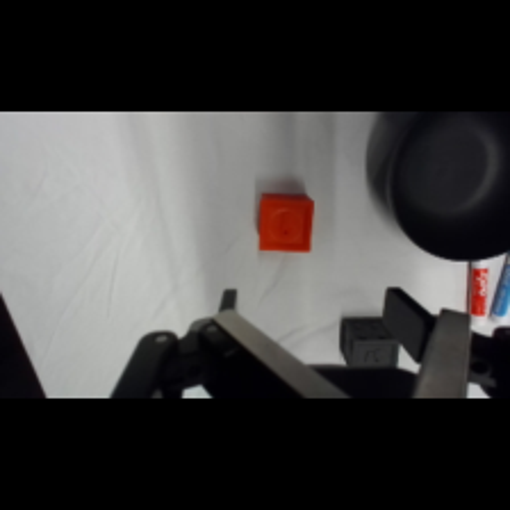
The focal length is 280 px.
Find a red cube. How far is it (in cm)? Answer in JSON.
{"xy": [285, 221], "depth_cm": 29.2}
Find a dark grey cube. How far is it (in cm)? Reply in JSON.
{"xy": [367, 340], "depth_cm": 33.9}
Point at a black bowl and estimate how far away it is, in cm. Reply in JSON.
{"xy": [447, 183], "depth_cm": 31.8}
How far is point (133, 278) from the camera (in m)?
0.37
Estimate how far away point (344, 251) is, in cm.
35.0
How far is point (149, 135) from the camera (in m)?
0.31
